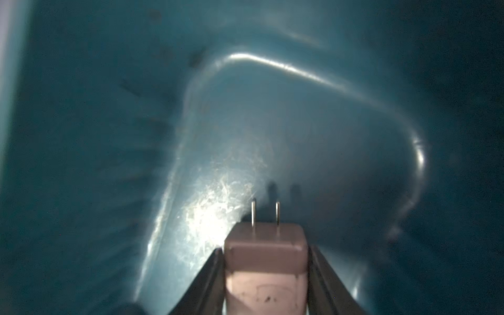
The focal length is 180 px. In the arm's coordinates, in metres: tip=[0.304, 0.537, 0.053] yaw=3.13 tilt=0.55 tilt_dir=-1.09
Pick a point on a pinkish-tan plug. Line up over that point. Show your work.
Pinkish-tan plug: pixel (265, 272)
Going straight down, the gripper lands at: (264, 260)
Offset right in the picture: about 0.004 m
Offset up in the picture: about 0.004 m
Picture right, in the arm's axes = (cos(yaw), sin(yaw)) = (cos(3.13), sin(3.13)) = (-1.000, 0.012)
Picture up, in the arm's axes = (-sin(yaw), cos(yaw)) = (-0.012, -1.000)
Move = offset right * picture right + offset up * picture up = 0.004 * (-1.000, 0.012) + 0.004 * (-0.012, -1.000) = (-0.004, -0.004) m
New position = tip + move = (0.304, 0.537) + (-0.004, -0.004) = (0.300, 0.533) m
Distance to move = sqrt((-0.004)^2 + (-0.004)^2) = 0.006 m
Already lined up (within 0.02 m)? 0.006 < 0.02, so yes
